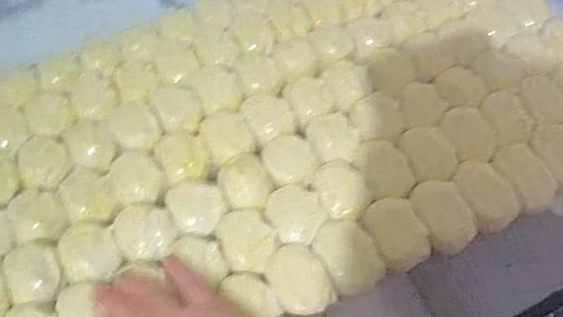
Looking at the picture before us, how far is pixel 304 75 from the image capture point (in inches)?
19.05

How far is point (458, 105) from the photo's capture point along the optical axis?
45.6cm

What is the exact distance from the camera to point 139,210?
42.3 cm

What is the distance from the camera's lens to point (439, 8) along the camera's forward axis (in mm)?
525

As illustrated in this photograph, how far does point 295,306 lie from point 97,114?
28.0 centimetres

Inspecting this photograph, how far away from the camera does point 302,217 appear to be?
0.41 metres

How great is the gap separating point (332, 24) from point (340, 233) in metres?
0.25

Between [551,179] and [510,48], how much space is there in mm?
160

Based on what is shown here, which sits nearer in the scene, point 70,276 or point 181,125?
point 70,276

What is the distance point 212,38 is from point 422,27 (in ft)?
0.78

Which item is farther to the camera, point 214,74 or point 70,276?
point 214,74

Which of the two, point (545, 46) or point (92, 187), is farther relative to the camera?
point (545, 46)

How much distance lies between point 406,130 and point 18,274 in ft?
1.23

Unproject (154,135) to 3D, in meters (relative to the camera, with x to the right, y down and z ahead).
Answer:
(-0.128, -0.023, 0.458)

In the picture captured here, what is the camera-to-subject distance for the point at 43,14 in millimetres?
588

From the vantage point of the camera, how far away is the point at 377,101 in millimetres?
467

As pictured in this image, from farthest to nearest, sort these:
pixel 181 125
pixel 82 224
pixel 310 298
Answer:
1. pixel 181 125
2. pixel 82 224
3. pixel 310 298

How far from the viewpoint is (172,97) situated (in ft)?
1.57

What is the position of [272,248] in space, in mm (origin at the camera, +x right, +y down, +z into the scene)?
(-8, 79, 402)

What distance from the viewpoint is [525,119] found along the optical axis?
44.8 cm

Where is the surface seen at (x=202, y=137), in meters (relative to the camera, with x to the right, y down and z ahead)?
(-0.080, -0.021, 0.457)

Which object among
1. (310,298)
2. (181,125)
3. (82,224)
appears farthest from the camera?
(181,125)

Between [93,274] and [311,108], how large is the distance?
25.7cm
